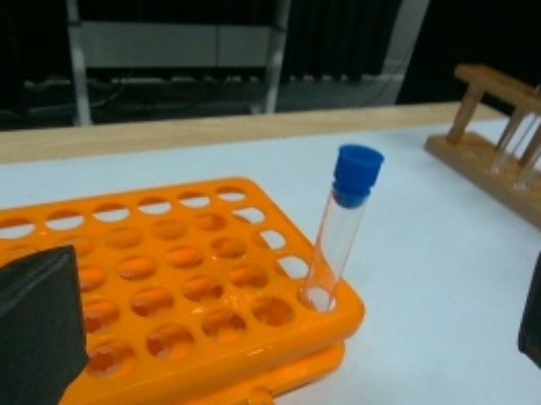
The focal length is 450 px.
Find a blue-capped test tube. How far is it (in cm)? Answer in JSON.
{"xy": [361, 159], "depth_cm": 15.6}
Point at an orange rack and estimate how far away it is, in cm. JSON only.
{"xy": [206, 338], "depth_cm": 17.3}
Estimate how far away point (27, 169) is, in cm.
33.3
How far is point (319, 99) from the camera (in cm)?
228.1
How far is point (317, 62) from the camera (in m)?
2.397
